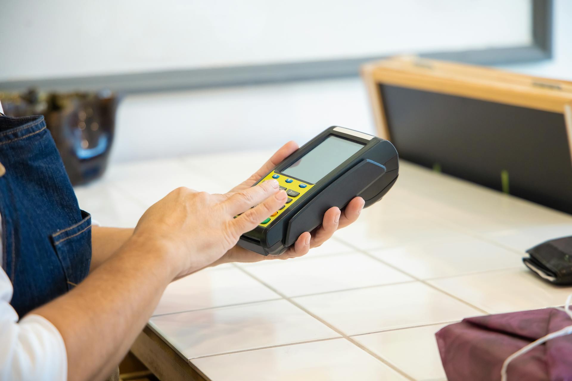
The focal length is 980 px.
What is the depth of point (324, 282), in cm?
110.1
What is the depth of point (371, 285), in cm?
108.7
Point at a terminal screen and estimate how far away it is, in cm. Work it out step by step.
Pixel: (322, 159)
Edge pixels: (286, 175), (360, 143)
Size in pixels = √((360 − 286)² + (175 − 143)²) = 81 px
Actual size ≈ 8.5 cm
Distance from the camera = focal length × actual size ÷ size in pixels = 980 × 8.5 ÷ 81 = 102.8 cm
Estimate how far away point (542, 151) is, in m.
1.303
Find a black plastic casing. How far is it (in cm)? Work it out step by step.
Pixel: (328, 190)
Edge pixels: (248, 249), (391, 144)
Size in pixels = √((391 − 248)² + (249 − 144)²) = 177 px
Actual size ≈ 17.9 cm
Distance from the camera = focal length × actual size ÷ size in pixels = 980 × 17.9 ÷ 177 = 99.1 cm
